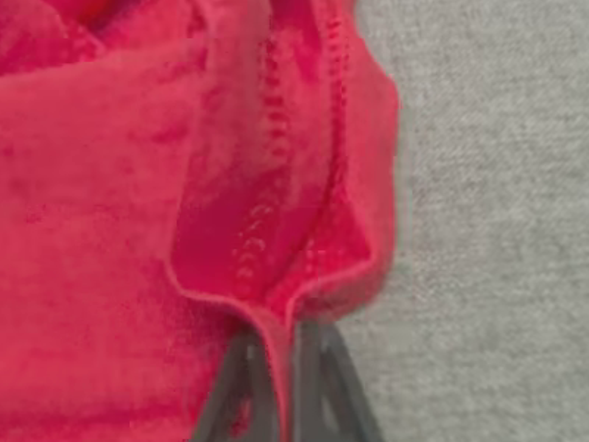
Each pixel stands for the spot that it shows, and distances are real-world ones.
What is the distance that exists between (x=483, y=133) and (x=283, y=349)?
0.178ft

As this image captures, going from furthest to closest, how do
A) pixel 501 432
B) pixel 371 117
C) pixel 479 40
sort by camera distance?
pixel 479 40
pixel 371 117
pixel 501 432

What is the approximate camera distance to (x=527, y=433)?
3.65 inches

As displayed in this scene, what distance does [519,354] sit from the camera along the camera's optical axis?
0.10 metres

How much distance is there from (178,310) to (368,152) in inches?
1.51

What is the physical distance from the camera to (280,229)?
0.339 ft

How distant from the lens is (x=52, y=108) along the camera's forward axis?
4.36 inches

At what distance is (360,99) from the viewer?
0.12 m

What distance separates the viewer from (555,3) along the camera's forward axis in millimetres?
143

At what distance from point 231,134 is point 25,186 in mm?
34

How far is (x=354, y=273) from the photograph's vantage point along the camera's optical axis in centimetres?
10.2

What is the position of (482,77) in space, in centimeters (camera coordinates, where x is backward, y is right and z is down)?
(-13.2, 3.3, -2.5)

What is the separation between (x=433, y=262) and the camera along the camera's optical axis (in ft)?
0.36

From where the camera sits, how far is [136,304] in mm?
100

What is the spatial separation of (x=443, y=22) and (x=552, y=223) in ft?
0.17

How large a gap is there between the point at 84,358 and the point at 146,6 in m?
0.08

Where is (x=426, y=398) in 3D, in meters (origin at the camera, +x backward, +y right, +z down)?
(-0.097, 0.018, 0.024)

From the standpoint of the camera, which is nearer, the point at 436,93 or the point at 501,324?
the point at 501,324

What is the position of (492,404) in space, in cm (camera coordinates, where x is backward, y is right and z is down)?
(-9.5, 2.6, 2.4)

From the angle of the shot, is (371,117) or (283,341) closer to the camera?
(283,341)

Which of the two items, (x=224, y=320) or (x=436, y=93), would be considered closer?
(x=224, y=320)

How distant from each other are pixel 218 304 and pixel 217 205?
0.01m

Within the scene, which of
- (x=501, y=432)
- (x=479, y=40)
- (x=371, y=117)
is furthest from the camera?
(x=479, y=40)
